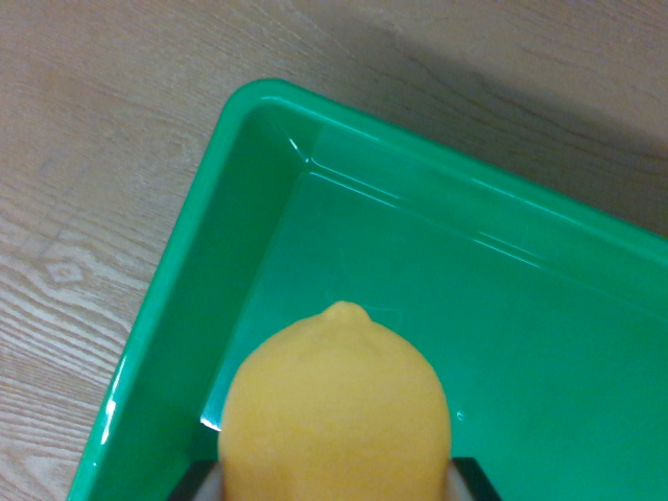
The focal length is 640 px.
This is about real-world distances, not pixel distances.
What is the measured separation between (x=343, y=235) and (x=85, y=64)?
217mm

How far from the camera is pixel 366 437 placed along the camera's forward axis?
0.396ft

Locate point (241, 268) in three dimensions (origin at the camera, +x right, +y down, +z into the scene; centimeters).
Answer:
(-6.3, 0.7, 41.2)

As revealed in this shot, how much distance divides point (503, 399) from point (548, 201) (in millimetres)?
187

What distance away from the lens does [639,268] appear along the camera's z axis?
33.8 cm

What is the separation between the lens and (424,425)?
0.413ft

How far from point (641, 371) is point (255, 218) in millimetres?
278

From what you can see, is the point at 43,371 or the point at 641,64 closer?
the point at 641,64

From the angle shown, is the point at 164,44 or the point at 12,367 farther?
the point at 12,367

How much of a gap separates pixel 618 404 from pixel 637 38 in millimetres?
245

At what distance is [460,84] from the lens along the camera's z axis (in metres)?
0.432

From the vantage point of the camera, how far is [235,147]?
0.318 meters

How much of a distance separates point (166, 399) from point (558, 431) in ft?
0.862

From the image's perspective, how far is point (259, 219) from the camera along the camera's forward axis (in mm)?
403

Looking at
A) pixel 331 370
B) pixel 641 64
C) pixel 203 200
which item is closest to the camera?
pixel 331 370

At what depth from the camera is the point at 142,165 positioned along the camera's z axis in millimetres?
454

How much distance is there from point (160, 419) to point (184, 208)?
14.3cm

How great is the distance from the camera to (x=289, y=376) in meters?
0.128

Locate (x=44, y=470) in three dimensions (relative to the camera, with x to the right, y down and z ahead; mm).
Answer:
(-220, 159, 482)

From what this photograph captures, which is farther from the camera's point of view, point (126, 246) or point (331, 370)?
point (126, 246)

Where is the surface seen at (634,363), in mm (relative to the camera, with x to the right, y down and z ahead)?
(199, 72, 435)

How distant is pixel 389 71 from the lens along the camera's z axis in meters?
0.434

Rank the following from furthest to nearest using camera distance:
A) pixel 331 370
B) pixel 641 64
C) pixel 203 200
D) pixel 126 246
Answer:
pixel 126 246, pixel 641 64, pixel 203 200, pixel 331 370
